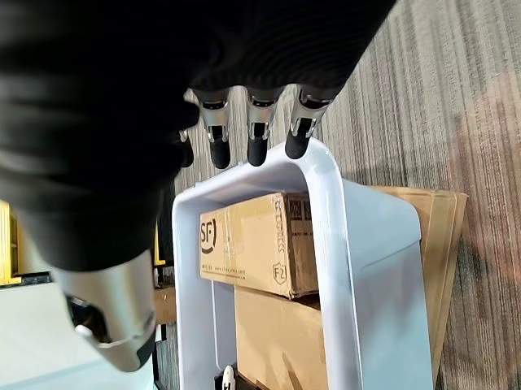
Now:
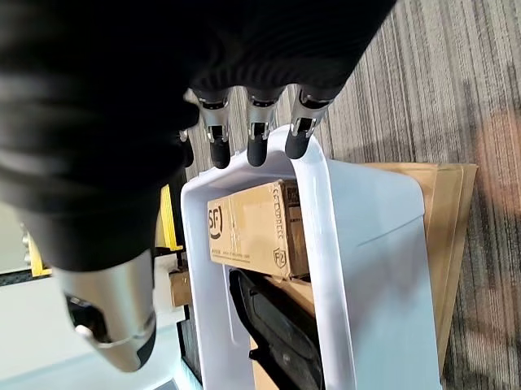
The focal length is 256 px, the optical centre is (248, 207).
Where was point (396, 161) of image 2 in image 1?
[389, 185]
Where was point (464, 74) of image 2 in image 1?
[455, 108]
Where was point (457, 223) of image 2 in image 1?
[450, 249]
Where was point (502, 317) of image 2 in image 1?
[493, 347]
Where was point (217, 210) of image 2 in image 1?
[211, 223]
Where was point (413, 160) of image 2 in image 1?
[406, 186]
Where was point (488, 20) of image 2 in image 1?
[478, 61]
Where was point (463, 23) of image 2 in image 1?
[455, 62]
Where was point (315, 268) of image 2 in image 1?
[325, 283]
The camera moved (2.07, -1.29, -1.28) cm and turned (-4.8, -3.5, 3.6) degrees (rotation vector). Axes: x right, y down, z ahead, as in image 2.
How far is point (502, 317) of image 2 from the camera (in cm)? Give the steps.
Same point in image 1: (493, 347)
Lens distortion: small
Without the rotation = (493, 347) rotated by (4.8, 3.5, -3.6) degrees = (522, 312)
Disparity in x = 522 - 502 = 20 px
Pixels from centre = 522 - 248 = 274 px
Depth = (focal length * move right - pixels from centre * move ahead) / disparity = (256 * 2.07 - 274 * (-1.28)) / 20 = (529.92 - (-350.72)) / 20 = 880.64 / 20 = 44.0 cm
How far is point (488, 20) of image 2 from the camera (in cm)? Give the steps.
Same point in image 1: (478, 61)
Lens distortion: too large to triangulate
Depth ~ 41.0 cm
